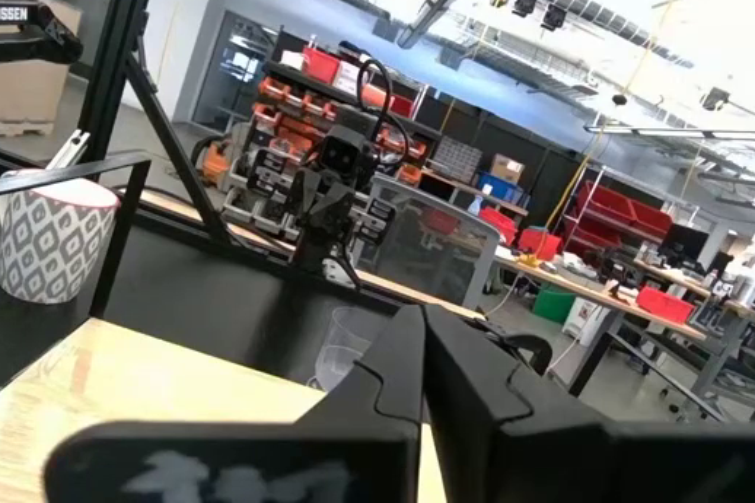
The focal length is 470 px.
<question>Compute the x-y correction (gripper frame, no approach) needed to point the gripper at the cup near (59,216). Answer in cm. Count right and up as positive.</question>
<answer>(-28.8, -6.8)</answer>
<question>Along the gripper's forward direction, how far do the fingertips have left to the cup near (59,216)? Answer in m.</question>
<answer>0.298</answer>
